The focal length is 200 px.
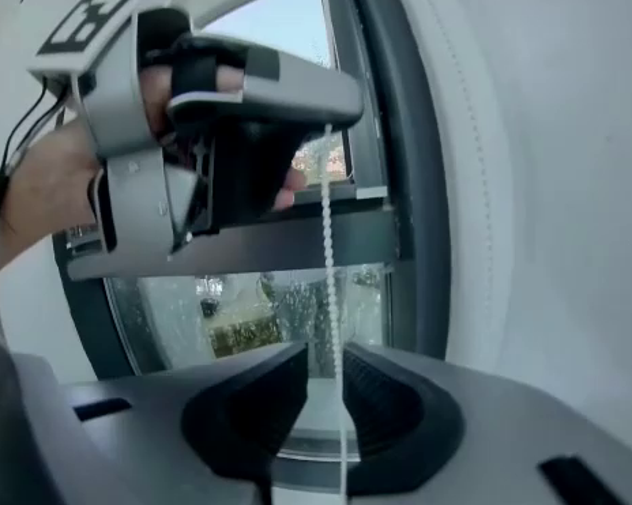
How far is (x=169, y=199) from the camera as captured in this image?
4.05 inches

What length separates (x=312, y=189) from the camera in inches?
8.47

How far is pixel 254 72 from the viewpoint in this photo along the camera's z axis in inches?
3.55

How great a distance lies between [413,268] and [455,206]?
0.07 metres

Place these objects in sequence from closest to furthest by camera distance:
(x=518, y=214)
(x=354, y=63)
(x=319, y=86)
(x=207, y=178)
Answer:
1. (x=518, y=214)
2. (x=319, y=86)
3. (x=207, y=178)
4. (x=354, y=63)

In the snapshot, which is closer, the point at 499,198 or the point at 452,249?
the point at 499,198

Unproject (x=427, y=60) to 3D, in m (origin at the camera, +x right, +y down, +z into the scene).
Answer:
(0.101, -0.178, 0.131)

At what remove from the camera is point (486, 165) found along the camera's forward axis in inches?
3.97

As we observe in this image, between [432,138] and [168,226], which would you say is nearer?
[168,226]

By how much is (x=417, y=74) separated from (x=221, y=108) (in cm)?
17.7

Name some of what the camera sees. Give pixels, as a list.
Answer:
- chain (328, 238)

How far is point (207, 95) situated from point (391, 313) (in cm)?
34.6

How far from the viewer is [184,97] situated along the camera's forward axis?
0.09 m

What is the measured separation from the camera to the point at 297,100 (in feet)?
0.33

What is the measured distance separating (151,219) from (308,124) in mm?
110

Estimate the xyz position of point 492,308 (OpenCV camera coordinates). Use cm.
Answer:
(12.0, 4.0, 11.2)

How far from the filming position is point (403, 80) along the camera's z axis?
0.478 ft

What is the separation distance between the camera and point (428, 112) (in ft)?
0.48
